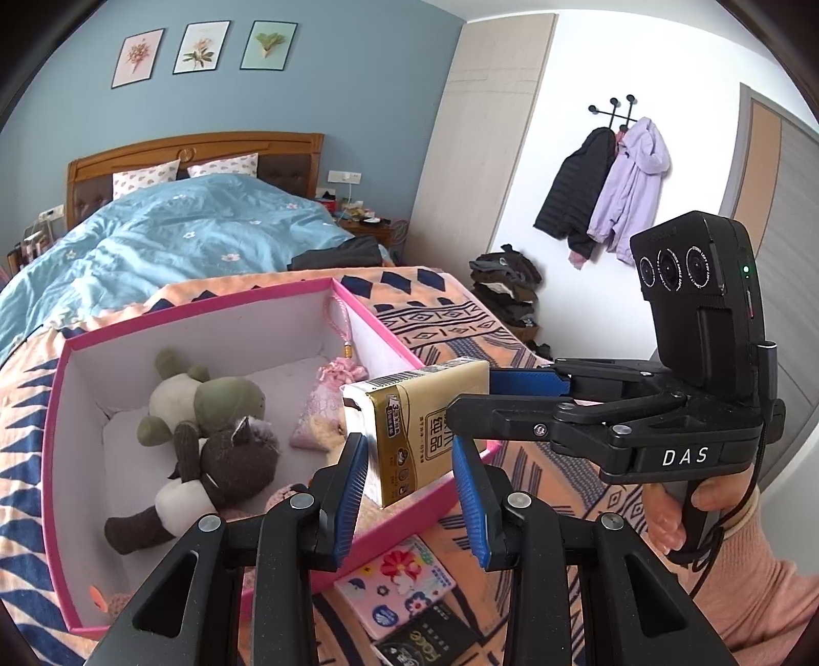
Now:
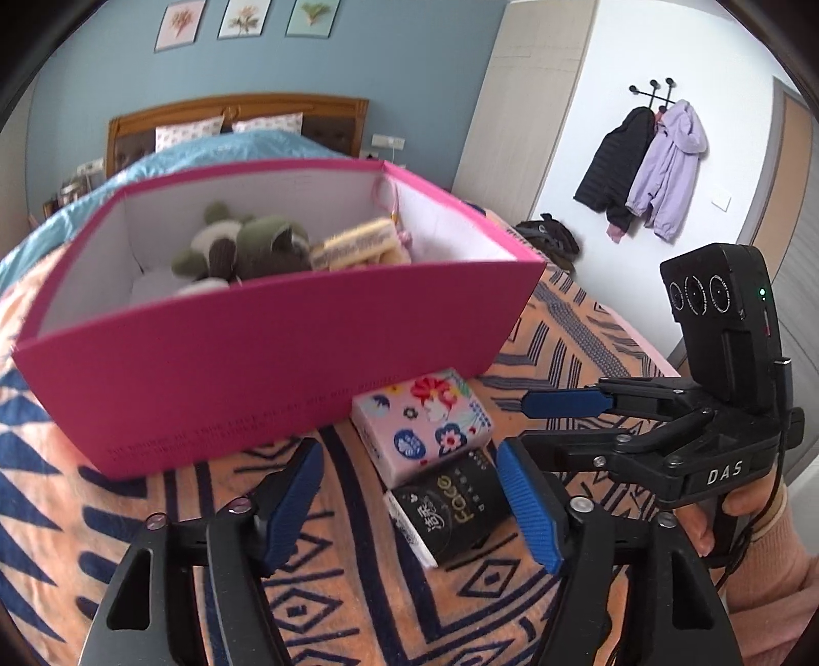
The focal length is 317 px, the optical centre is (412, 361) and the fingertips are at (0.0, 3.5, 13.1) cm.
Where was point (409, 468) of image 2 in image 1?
[387, 632]
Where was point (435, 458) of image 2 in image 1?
[407, 621]
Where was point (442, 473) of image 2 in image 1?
[412, 628]
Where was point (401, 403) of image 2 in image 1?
[374, 583]
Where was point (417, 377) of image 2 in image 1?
[385, 552]
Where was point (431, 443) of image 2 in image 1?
[402, 612]
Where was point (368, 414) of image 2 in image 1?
[349, 596]
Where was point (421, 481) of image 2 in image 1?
[397, 638]
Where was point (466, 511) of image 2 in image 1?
[434, 653]
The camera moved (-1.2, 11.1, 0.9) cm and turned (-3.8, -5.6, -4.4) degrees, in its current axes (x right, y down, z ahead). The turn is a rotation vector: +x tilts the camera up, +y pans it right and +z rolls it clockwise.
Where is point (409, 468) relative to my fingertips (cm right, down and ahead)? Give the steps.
In image 1: (387, 632)
Lens distortion: too large to triangulate
Depth ≈ 15.2 cm
Right of the camera ≈ -0.1 cm
Down from the camera ≈ 5.3 cm
From the fingertips = (right, down, depth) - fingertips = (-0.1, 5.3, 15.2) - (0.0, 3.5, 13.1) = (-0.1, 1.8, 2.1) cm
Between the fingers? no
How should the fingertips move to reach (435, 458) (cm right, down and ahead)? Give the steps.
In image 1: (407, 621)
Lens distortion: too large to triangulate
Depth ≈ 16.2 cm
Right of the camera ≈ 1.3 cm
Down from the camera ≈ 5.1 cm
From the fingertips = (right, down, depth) - fingertips = (1.3, 5.1, 16.2) - (0.0, 3.5, 13.1) = (1.3, 1.6, 3.1) cm
Between the fingers? no
